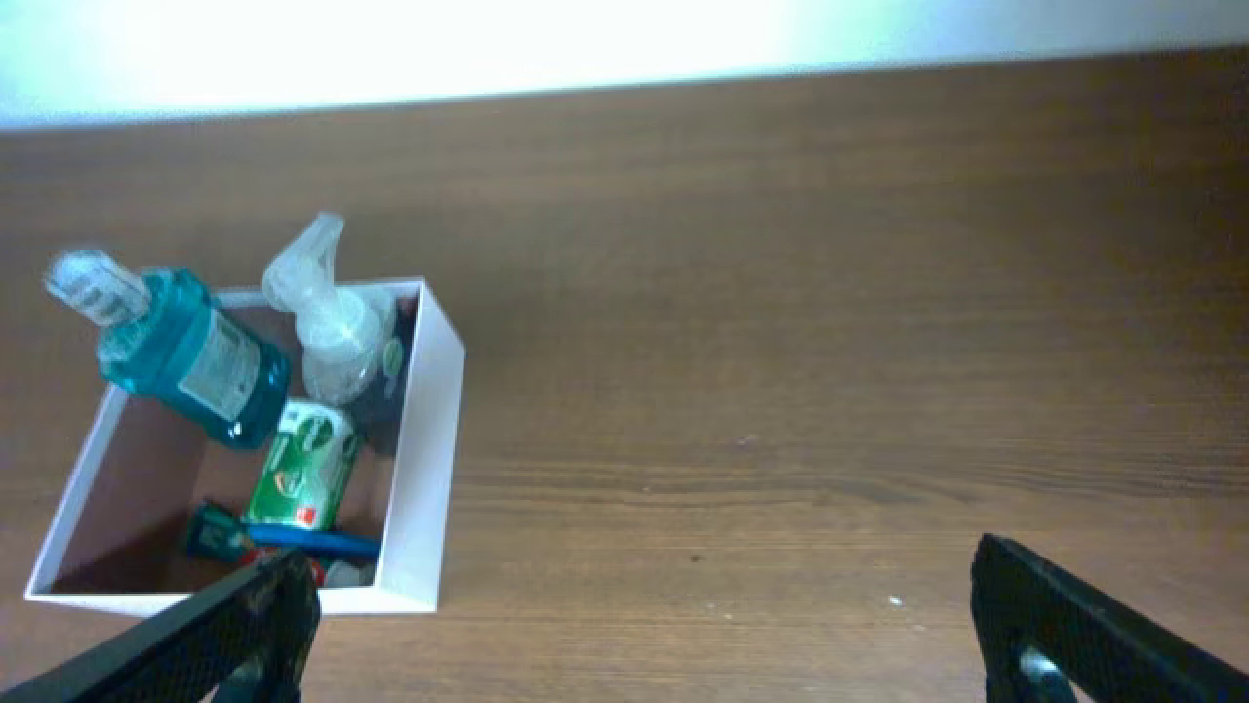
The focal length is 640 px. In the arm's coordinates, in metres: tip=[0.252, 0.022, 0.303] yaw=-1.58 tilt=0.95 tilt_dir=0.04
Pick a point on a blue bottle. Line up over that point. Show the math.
Blue bottle: pixel (180, 354)
Where the gripper would land: (659, 675)
Gap right in the image ≈ -0.277 m
Gap up in the image ≈ 0.162 m
Image right, in the arm's axes = (cos(yaw), sin(yaw)) = (cos(-1.58), sin(-1.58)) = (-0.009, -1.000)
Image up, in the arm's axes = (-sin(yaw), cos(yaw)) = (1.000, -0.009)
Move = gap right × image right + gap up × image up = -0.277 × (-0.009, -1.000) + 0.162 × (1.000, -0.009) = (0.164, 0.276) m
New position = tip + move = (0.252, 0.022) + (0.164, 0.276) = (0.416, 0.298) m
Length of the move = √(0.164² + 0.276²) = 0.321 m
Lined up before moving (within 0.02 m)? 0.321 ≥ 0.02, so no
